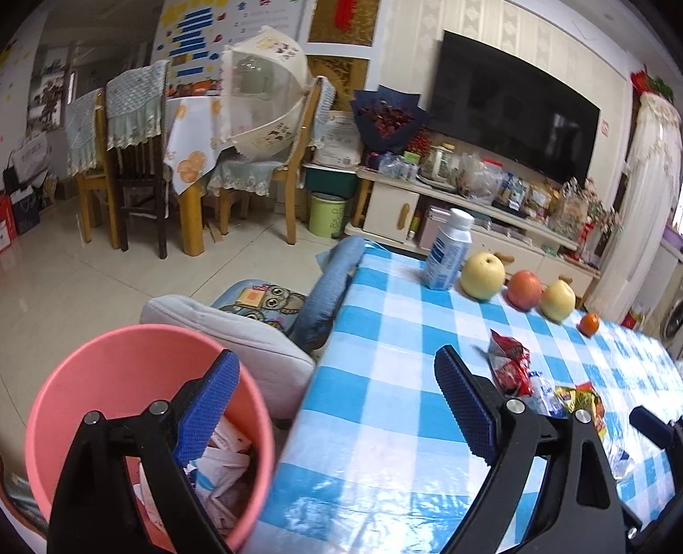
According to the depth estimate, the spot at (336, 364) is 270 millimetres from the camera.
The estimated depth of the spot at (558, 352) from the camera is 334 millimetres.
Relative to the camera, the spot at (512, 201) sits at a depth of 1337 millimetres.
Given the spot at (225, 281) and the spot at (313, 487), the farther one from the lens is the spot at (225, 281).
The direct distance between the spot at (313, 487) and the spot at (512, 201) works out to 1699 millimetres.
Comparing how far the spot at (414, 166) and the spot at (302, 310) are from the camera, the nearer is the spot at (302, 310).
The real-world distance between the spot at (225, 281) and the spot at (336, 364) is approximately 958 millimetres.
